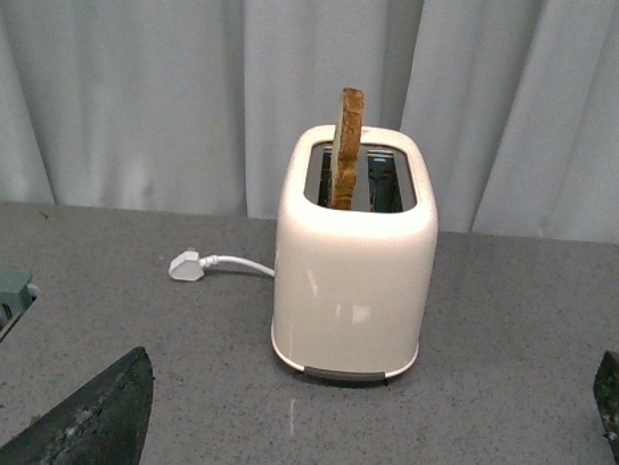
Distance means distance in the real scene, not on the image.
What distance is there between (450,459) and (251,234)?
391 mm

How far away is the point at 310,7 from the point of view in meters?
0.596

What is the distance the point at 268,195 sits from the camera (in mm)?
722

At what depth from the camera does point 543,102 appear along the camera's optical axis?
0.614 meters

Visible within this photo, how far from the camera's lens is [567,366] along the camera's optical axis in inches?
19.69

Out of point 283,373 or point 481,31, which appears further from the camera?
point 481,31

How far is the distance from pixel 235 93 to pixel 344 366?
0.378 m

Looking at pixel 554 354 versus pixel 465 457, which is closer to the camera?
pixel 465 457

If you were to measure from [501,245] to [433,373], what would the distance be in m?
0.282

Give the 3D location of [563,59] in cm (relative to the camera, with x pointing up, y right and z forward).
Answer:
(19.0, 28.0, 58.7)

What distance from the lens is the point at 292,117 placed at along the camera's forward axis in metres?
0.662

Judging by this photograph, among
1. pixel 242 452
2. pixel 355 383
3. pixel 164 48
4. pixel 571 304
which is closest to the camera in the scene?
pixel 242 452

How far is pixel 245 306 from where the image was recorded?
566 millimetres

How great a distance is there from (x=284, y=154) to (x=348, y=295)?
1.041 feet

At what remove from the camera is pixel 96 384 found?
8.5 centimetres

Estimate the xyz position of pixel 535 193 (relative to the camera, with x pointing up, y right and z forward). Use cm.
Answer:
(5.0, 29.0, 67.7)

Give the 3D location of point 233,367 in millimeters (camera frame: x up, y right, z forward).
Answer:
(-125, -70, 484)

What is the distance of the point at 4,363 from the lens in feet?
1.585

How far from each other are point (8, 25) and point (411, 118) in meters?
0.486

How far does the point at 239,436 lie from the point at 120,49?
0.476 meters

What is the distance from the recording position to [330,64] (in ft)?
2.040

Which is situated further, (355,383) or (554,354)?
(554,354)

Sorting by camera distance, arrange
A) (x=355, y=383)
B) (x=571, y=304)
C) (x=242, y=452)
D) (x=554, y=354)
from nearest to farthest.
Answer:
(x=242, y=452), (x=355, y=383), (x=554, y=354), (x=571, y=304)
